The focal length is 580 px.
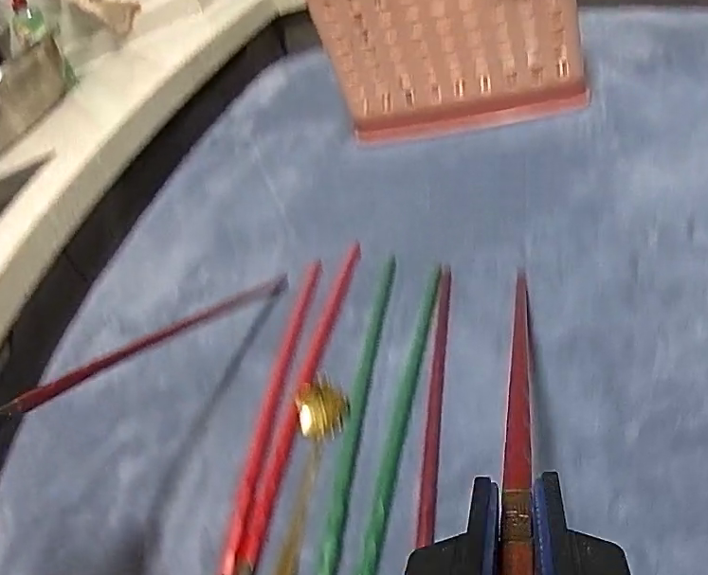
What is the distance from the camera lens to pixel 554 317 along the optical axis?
282 millimetres

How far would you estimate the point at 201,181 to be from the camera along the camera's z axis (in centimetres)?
53.9

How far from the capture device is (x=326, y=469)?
0.275m

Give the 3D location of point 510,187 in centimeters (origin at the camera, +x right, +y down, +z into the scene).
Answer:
(9.8, -6.6, 36.6)

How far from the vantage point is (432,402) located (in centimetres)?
27.5

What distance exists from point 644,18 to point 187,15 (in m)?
0.717

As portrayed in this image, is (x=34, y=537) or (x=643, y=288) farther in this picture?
(x=34, y=537)

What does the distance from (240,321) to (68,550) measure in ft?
0.608

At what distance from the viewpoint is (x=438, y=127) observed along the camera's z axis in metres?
0.440

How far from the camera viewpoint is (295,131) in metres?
0.537

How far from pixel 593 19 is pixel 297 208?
1.150 ft

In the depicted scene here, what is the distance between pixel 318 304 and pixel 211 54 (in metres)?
0.513

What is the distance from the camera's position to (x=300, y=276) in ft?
1.256

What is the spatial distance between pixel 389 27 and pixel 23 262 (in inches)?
14.81

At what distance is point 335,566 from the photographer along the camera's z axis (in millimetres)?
237

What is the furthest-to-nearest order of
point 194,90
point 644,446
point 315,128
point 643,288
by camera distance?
point 194,90
point 315,128
point 643,288
point 644,446

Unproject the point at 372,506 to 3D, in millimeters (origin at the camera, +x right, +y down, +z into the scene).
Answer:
(6, 97, 251)

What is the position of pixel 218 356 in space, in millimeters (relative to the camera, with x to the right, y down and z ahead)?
(-86, 41, 362)

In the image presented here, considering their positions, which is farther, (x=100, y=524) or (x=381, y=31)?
(x=381, y=31)

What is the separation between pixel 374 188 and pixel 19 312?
13.71 inches

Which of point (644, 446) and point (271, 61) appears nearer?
point (644, 446)

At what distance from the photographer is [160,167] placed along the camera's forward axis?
66.5cm

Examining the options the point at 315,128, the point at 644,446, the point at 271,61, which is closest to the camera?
the point at 644,446
